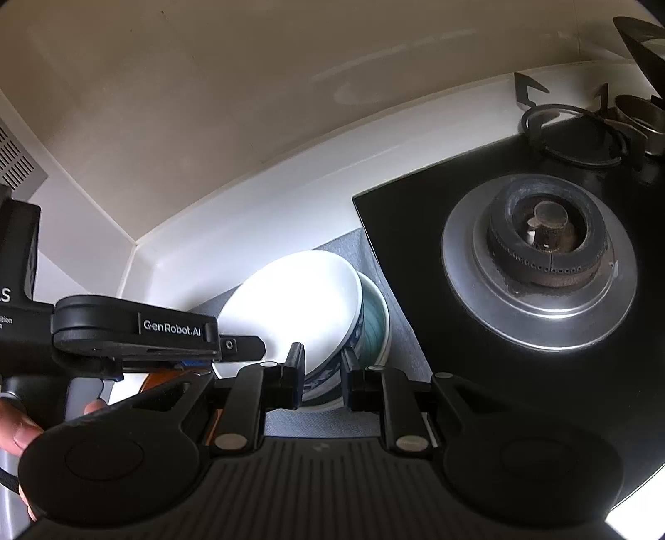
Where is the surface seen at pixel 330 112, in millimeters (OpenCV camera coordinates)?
(12, -219, 371)

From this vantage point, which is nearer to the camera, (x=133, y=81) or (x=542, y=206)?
(x=542, y=206)

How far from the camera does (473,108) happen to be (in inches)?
14.42

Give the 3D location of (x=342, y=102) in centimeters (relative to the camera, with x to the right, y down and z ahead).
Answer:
(2.8, -23.0, 36.2)

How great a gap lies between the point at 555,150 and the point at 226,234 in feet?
1.544

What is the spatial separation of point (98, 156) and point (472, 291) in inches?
19.56

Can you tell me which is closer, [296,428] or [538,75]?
[296,428]

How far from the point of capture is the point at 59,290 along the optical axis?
0.328 m

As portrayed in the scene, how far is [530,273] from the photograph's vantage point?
197mm

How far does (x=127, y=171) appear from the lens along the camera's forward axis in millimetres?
373

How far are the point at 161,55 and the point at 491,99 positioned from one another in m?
0.454

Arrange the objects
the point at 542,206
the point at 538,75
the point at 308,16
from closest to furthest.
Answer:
the point at 542,206, the point at 308,16, the point at 538,75

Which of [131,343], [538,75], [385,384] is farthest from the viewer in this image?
[538,75]

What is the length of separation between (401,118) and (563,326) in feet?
1.083

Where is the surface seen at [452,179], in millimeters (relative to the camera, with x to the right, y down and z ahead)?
(151, -113, 323)

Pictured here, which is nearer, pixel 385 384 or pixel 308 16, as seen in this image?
pixel 385 384

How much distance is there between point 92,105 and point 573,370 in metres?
0.587

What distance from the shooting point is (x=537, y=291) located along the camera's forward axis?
0.202 m

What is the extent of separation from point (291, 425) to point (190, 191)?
0.357 meters

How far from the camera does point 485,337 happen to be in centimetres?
21.2

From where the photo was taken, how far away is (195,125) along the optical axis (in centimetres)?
35.0

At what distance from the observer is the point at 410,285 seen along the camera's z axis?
268mm

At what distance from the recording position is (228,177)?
420 millimetres
